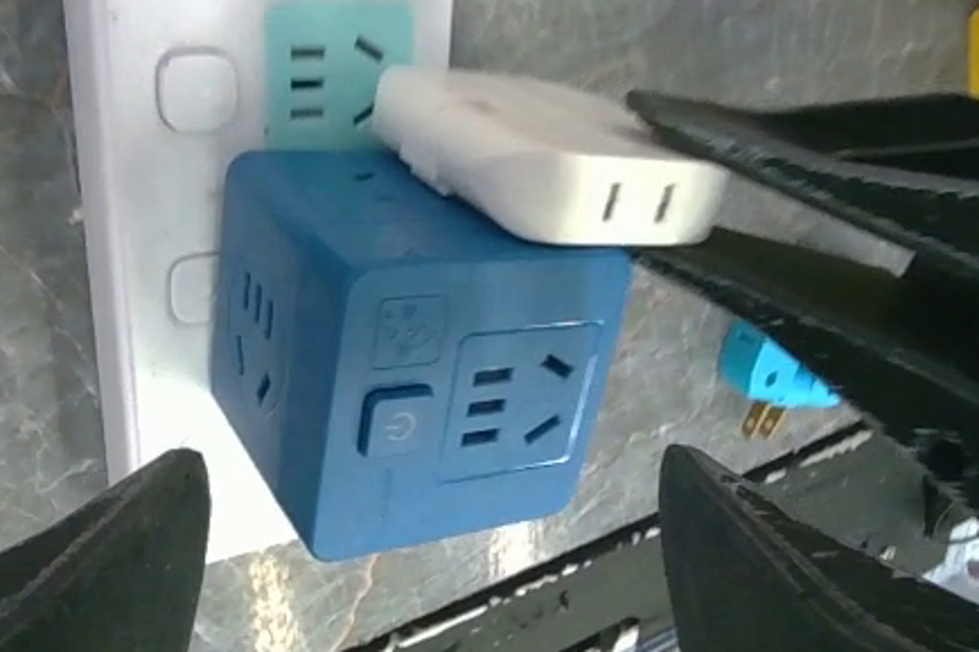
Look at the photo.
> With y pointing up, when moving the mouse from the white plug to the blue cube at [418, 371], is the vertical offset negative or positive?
negative
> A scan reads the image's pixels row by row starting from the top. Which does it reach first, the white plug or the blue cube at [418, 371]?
the white plug
